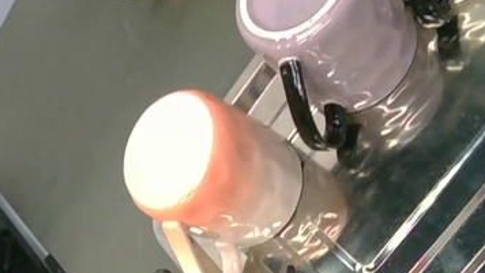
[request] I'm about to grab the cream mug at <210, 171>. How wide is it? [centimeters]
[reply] 11.3
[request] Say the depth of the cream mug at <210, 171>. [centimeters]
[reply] 29.8
